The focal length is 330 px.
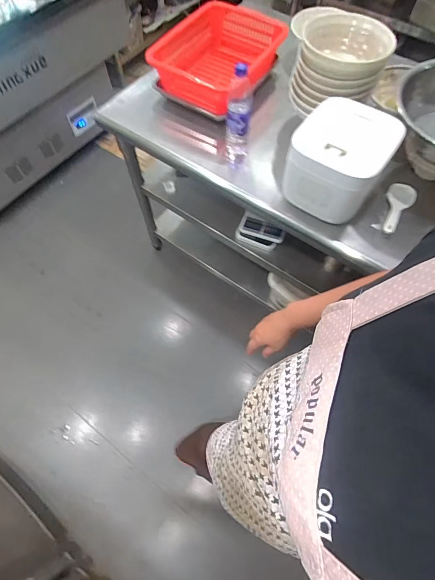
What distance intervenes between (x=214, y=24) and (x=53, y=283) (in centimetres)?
138.3

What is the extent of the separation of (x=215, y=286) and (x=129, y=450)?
0.859 meters

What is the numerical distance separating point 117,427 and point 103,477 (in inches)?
7.51

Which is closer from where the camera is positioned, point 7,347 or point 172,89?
point 172,89

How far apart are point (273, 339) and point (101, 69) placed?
6.368 feet

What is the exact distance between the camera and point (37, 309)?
170.8 centimetres

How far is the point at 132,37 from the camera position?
6.736ft

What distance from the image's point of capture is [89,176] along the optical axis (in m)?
2.079

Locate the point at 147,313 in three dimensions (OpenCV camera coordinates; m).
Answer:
(-0.355, 0.118, 1.683)

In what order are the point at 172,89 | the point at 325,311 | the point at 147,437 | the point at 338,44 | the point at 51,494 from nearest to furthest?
the point at 325,311, the point at 338,44, the point at 172,89, the point at 51,494, the point at 147,437

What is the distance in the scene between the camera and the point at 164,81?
3.218 ft

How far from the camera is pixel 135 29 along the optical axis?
201.8 centimetres

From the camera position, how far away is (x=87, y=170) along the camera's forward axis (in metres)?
2.052

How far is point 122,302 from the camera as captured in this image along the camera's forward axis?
166.4cm

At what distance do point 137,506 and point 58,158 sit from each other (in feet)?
5.909

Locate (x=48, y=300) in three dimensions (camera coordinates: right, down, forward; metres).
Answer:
(-0.875, 0.055, 1.711)

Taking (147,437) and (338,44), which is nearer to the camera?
(338,44)

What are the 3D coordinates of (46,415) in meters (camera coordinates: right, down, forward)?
(-0.732, 0.538, 1.418)

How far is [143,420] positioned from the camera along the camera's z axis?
4.890 feet

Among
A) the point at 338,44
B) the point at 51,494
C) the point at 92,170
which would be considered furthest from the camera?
the point at 92,170

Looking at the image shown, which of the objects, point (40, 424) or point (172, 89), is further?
point (40, 424)

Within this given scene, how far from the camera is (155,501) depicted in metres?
1.302

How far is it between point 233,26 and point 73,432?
5.368 ft
